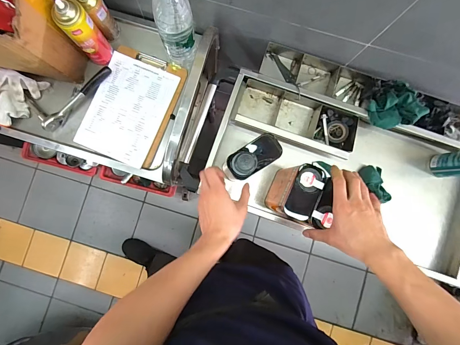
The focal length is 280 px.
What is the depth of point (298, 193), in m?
0.64
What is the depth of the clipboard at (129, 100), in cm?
82.5
